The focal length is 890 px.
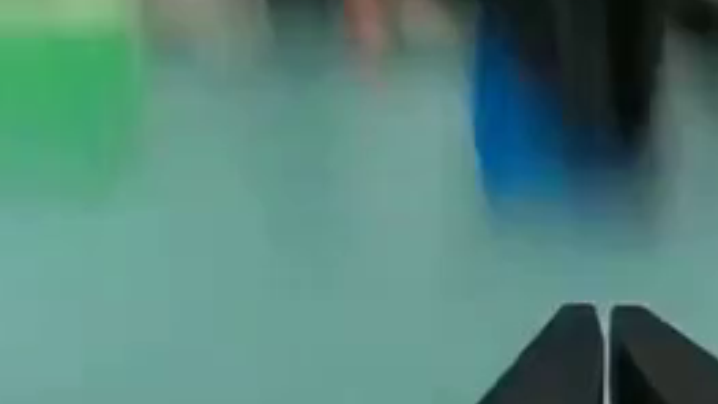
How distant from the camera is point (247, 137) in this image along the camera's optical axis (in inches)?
24.93

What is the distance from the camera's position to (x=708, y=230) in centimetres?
53.3

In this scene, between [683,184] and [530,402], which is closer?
[530,402]

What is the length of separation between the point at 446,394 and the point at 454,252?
0.11 metres

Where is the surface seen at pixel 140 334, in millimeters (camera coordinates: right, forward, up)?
(-105, 469, -66)

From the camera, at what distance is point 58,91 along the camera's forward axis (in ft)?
2.19

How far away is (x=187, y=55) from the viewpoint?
2.421ft

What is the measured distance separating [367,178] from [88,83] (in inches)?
8.49

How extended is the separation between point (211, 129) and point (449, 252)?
0.690 feet

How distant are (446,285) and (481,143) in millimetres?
107

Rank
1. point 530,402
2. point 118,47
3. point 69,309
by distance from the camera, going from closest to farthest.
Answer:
point 530,402, point 69,309, point 118,47

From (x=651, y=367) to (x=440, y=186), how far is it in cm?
49.7

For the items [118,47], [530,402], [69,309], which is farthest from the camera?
[118,47]

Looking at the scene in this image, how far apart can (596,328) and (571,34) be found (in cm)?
17.1

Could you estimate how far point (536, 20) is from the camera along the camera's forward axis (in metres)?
0.25

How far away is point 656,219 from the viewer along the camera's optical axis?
0.55 metres

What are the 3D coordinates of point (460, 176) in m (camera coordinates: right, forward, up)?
(0.069, 0.588, 0.017)

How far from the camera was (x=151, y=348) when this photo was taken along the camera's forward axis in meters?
0.46

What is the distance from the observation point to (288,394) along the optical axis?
1.418 ft

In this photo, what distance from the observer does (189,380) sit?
442mm

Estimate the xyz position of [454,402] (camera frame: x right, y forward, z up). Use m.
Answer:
(0.047, 0.422, -0.096)

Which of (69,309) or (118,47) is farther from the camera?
(118,47)
